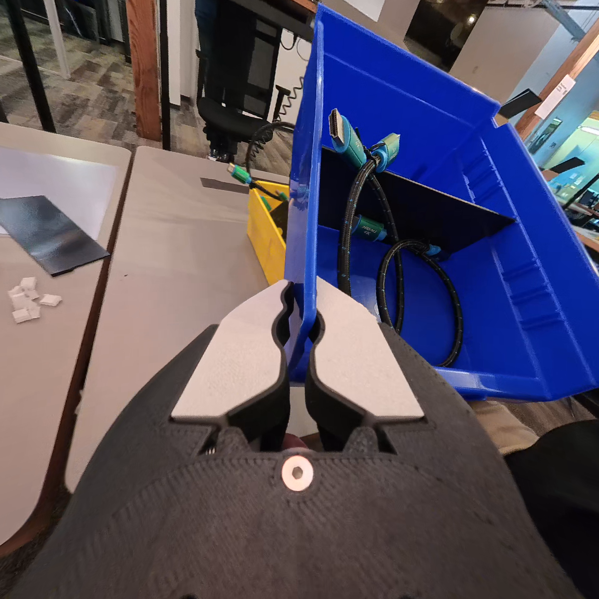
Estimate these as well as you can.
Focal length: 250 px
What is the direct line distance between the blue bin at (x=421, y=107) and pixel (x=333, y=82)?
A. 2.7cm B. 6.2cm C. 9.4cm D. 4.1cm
C

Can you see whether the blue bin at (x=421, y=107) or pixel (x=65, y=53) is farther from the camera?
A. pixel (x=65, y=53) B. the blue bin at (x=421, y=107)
A

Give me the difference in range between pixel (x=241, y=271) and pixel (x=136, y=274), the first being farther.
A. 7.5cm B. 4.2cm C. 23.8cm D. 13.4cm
A

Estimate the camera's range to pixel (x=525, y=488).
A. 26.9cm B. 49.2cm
A

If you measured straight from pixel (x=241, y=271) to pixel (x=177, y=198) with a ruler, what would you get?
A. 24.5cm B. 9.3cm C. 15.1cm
A

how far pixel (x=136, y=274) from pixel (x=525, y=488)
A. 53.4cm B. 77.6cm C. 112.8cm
A

